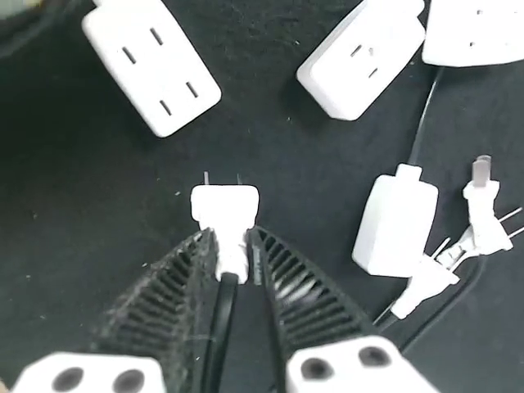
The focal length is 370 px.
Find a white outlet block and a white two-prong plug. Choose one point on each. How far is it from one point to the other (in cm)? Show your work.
White outlet block: pixel (151, 65), depth ≈ 13.6 cm
White two-prong plug: pixel (224, 206), depth ≈ 13.3 cm
Gap in the image plane ≈ 5.8 cm
Depth gap = 13.6 - 13.3 = 0.3 cm
Distance = √(gap in the image plane² + depth gap²) = √(5.8² + 0.3²) = 5.8 cm
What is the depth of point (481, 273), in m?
0.232
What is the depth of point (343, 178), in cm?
18.8
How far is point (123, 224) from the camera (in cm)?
17.0
